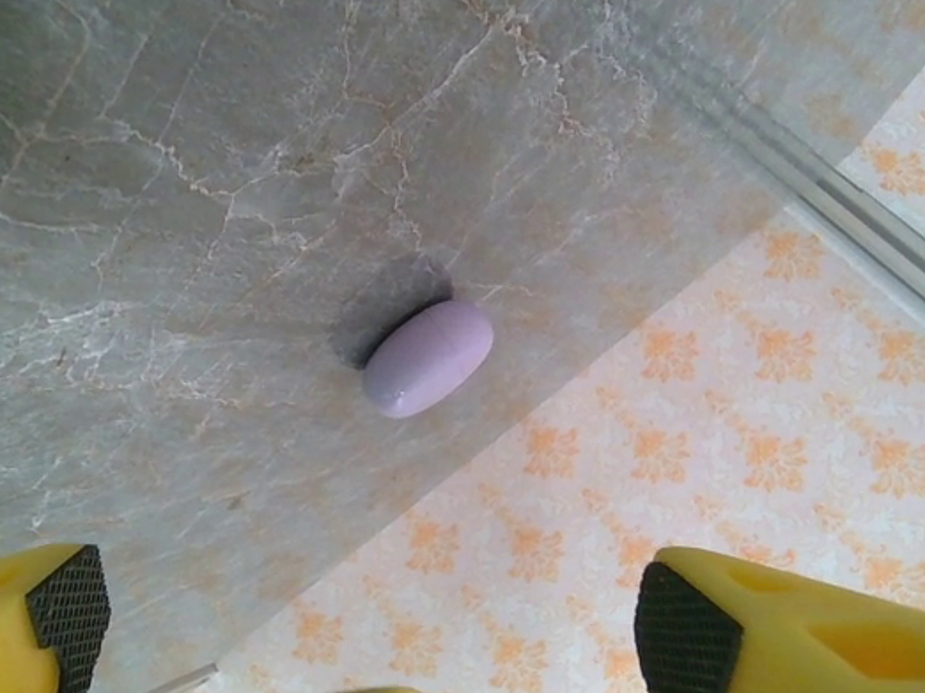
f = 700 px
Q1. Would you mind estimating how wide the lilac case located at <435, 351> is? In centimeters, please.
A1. roughly 4.6 centimeters

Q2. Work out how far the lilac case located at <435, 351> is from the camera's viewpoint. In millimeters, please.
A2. roughly 223 millimeters

